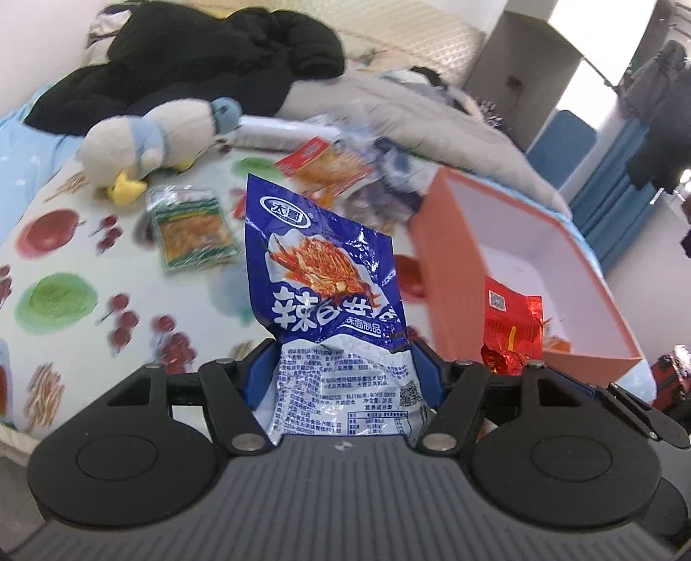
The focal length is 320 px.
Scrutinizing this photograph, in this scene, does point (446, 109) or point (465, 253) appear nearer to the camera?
point (465, 253)

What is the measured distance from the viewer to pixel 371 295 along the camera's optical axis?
0.155 meters

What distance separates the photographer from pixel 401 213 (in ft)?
1.839

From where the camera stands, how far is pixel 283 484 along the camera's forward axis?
0.157ft

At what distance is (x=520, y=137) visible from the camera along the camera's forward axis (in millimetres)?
1750

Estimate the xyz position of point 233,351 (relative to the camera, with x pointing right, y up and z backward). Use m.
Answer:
(-0.105, -0.076, -0.285)

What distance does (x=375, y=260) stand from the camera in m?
0.172

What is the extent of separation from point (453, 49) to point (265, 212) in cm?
208.1

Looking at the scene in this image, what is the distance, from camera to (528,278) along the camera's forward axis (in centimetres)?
55.7

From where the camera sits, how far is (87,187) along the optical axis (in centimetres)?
35.0

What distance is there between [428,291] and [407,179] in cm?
20.2

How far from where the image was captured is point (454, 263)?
37.4 centimetres

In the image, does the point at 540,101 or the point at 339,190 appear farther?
the point at 540,101

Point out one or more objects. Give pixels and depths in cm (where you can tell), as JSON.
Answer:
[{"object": "table", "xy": [56, 268]}, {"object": "green snack packet", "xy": [192, 227], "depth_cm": 36.5}, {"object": "plush penguin", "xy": [151, 143], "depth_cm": 33.9}, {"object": "black jacket", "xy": [194, 64], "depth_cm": 50.0}, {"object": "red foil packet", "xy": [511, 319], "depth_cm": 18.5}, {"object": "orange box", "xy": [436, 268], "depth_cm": 41.5}]

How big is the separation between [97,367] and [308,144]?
1.602ft

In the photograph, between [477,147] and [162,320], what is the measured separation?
34.79 inches

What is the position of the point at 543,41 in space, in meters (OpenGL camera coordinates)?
(1.272, 1.476, -1.373)

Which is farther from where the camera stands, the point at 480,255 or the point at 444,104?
the point at 444,104
